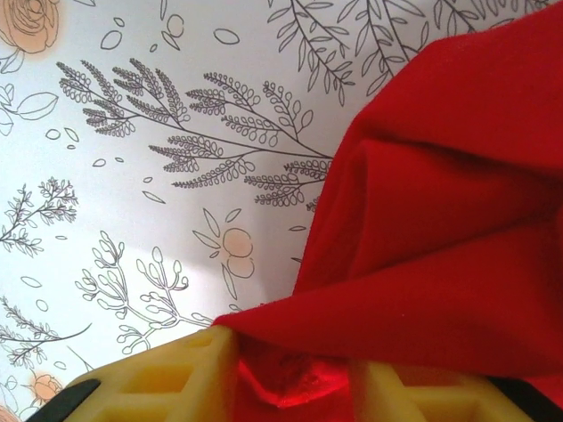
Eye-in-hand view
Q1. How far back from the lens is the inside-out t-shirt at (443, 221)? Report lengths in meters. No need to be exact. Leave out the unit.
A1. 0.07

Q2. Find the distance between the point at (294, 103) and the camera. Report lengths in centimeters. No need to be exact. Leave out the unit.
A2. 10

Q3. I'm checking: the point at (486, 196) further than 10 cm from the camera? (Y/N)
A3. N.

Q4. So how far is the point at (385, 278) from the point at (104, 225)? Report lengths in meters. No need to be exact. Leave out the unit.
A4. 0.11

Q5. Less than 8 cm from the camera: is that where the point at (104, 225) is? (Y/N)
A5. N.

